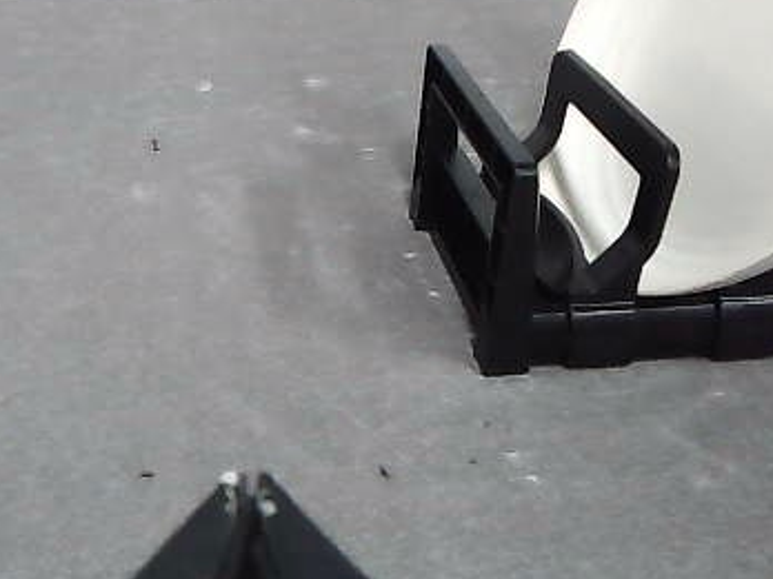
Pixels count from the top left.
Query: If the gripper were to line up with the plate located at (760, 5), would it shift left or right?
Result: Right.
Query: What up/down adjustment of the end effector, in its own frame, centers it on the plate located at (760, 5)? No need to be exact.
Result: 4 cm up.
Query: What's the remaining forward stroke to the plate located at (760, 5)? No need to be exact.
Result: 27 cm.
